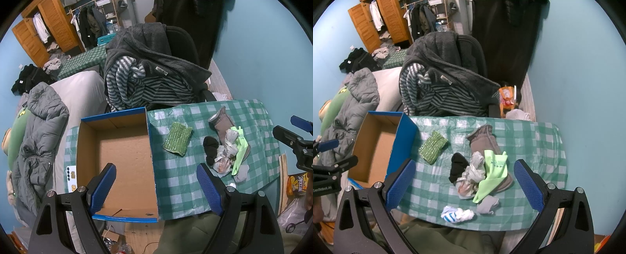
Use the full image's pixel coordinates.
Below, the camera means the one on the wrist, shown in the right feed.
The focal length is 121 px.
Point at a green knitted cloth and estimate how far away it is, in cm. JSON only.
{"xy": [433, 147], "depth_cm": 40.3}
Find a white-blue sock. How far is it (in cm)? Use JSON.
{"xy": [456, 213], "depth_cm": 27.6}
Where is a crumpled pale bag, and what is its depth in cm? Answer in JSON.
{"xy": [471, 175], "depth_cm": 30.3}
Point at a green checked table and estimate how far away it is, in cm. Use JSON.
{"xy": [528, 140], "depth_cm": 38.9}
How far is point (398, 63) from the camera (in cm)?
143.0
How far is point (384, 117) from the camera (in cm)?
42.1
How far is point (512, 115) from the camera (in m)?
0.819
